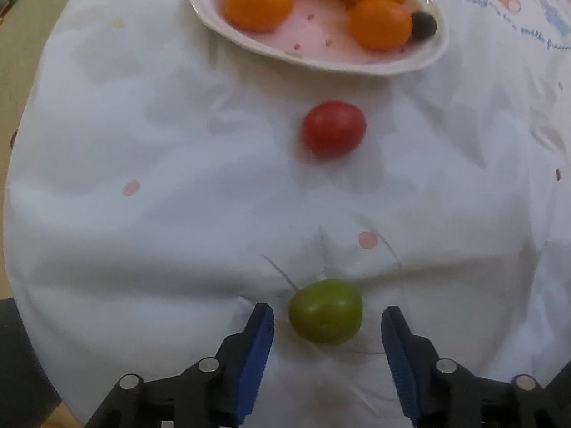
In a mirror-image copy of the picture, is the small red tomato at (x=333, y=126) farther left than the dark fruit at (x=424, y=22)?
A) yes B) no
Answer:
B)
If this photo is mirrored horizontally, which side of the green tomato at (x=325, y=311) will the dark fruit at (x=424, y=22) be on, right or left?
A) left B) right
Answer:
A)
In pixel coordinates where y counts downward from the top row, which of the green tomato at (x=325, y=311) or the small red tomato at (x=333, y=126) has the smaller y value?
A) the small red tomato B) the green tomato
Answer:
A)
